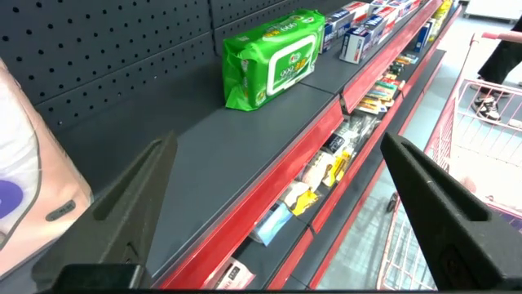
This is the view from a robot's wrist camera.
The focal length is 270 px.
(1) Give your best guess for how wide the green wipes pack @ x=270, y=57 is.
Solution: Maybe 10.9 centimeters.
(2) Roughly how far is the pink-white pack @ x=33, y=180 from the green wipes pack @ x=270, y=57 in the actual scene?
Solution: Roughly 30.9 centimeters.
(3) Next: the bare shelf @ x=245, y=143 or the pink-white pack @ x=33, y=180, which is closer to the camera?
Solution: The pink-white pack, by the look of it.
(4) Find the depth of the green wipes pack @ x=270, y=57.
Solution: It's roughly 38.9 centimeters from the lens.
